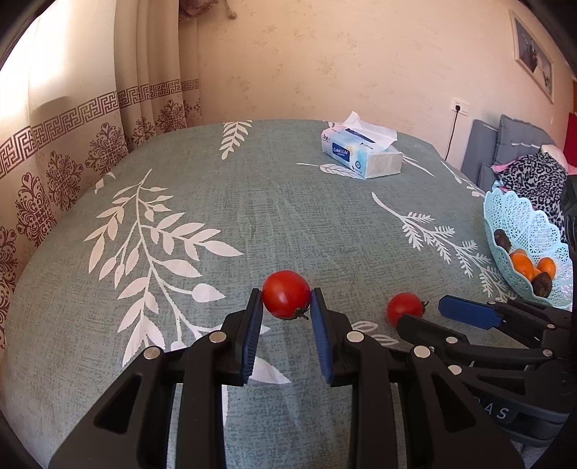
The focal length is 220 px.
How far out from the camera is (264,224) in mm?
237

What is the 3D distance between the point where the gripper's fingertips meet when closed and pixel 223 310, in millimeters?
60

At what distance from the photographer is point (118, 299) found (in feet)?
0.508

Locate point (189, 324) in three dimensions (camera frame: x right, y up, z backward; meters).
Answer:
(-0.073, -0.066, -0.149)

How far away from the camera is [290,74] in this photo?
850 mm

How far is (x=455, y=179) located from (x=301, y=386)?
473 millimetres

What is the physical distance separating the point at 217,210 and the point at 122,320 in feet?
0.527

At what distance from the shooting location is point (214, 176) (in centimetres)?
31.2

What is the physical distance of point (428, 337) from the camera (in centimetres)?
10.0

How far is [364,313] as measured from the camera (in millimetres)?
161

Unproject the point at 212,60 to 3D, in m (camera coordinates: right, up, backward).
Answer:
(-0.348, 0.845, -0.764)

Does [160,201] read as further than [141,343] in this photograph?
Yes

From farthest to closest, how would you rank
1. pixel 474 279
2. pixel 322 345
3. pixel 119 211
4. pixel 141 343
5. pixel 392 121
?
1. pixel 392 121
2. pixel 119 211
3. pixel 474 279
4. pixel 141 343
5. pixel 322 345

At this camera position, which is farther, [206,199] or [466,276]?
[206,199]

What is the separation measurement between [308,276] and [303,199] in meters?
0.115

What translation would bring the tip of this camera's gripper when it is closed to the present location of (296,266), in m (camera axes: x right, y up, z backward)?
(0.009, 0.010, -0.066)

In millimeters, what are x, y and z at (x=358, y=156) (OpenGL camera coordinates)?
(109, 123, -308)

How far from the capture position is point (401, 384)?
60mm

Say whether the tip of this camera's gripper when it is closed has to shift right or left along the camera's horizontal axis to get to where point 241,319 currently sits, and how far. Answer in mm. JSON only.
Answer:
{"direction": "left", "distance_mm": 19}

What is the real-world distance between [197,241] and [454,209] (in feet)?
1.201

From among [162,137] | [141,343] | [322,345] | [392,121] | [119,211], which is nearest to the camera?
[322,345]

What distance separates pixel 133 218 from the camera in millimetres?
233

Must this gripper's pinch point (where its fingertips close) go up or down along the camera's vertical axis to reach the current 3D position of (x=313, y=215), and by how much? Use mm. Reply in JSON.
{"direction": "up", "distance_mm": 61}

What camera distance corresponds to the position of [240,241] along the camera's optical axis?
216 mm

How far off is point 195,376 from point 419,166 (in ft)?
1.586

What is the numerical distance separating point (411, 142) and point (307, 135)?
0.897ft

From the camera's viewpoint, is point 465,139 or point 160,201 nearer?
point 160,201
